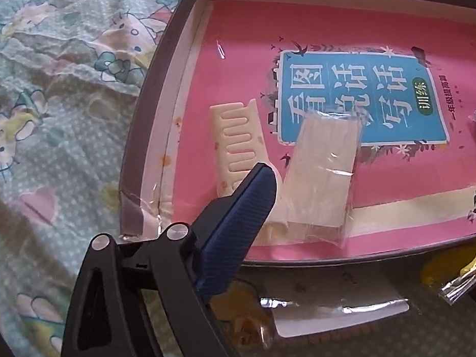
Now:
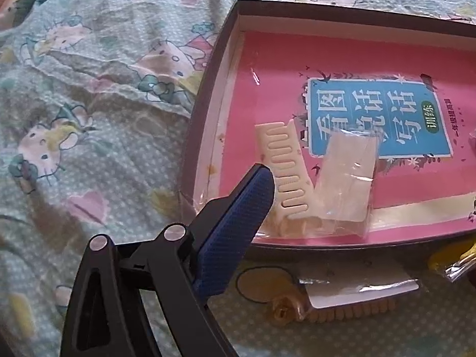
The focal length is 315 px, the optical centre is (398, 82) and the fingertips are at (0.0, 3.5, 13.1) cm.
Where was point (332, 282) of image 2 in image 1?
[303, 304]
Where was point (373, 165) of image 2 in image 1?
[354, 154]
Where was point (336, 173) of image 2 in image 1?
[309, 166]
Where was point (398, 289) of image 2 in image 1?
[385, 311]
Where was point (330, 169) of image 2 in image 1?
[302, 160]
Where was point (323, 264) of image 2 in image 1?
[294, 277]
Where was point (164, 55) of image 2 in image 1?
[124, 29]
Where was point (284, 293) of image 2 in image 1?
[247, 314]
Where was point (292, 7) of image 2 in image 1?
out of view
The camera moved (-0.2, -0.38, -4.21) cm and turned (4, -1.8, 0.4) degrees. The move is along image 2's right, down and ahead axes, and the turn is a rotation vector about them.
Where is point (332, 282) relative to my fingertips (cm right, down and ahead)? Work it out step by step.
In image 1: (303, 304)
Lens distortion: too large to triangulate
Depth by eye ≈ 15.3 cm
Right of the camera ≈ -3.9 cm
Down from the camera ≈ 11.6 cm
From the fingertips = (right, down, depth) - fingertips = (-3.9, 11.6, 15.3) - (0.0, 3.5, 13.1) = (-3.9, 8.1, 2.2) cm
If I closed now, would that point be between the fingertips? no
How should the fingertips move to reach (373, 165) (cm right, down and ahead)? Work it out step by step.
In image 1: (354, 154)
Lens distortion: small
With the camera's turn undone = (354, 154) rotated by (-4, 1.8, -0.4) degrees = (364, 178)
Disparity in y = 178 - 165 = 13 px
Pixels from centre = 178 - 82 = 96 px
Depth = (focal length · move down - pixels from centre · move ahead) / disparity = (315 · (-0.38) - 96 · (-4.21)) / 13 = (-119.7 - (-404.16)) / 13 = 284.46 / 13 = 21.9 cm
Right of the camera ≈ -1.8 cm
Down from the camera ≈ 5.9 cm
From the fingertips = (right, down, depth) - fingertips = (-1.8, 5.9, 21.9) - (0.0, 3.5, 13.1) = (-1.8, 2.4, 8.8) cm
If I closed now, would that point be between the fingertips? no
